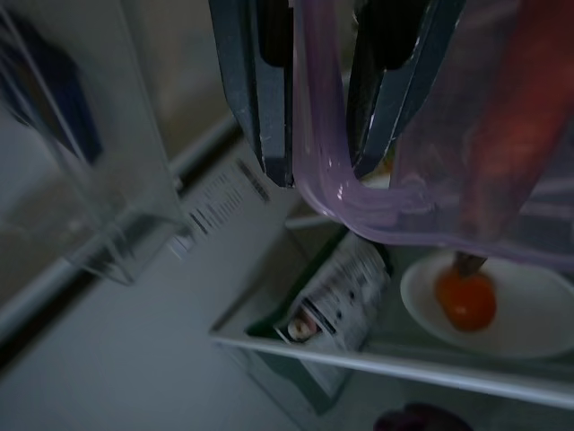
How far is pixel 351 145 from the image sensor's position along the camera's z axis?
0.318 ft

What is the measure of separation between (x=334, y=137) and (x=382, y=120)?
2.0 centimetres

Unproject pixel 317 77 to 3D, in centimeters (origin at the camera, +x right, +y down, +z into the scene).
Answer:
(0.8, -3.7, 9.1)

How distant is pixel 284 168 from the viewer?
9.1 cm

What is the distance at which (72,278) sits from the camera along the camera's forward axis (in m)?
0.257

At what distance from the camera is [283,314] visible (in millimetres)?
324

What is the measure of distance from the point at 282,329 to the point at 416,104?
0.888 feet

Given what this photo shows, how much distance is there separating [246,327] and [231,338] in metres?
0.033

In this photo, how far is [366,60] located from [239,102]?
0.028 m

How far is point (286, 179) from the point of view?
95 millimetres

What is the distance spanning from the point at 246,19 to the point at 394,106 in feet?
0.114

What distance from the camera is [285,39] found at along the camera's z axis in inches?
2.64

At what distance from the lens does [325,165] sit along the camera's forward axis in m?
0.102

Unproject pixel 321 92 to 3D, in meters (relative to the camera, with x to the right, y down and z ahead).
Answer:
(0.009, -0.034, 0.093)

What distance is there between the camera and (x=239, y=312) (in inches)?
14.44

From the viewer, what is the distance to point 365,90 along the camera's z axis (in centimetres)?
7.8

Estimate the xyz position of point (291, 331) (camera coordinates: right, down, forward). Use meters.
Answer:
(0.003, 0.097, 0.316)
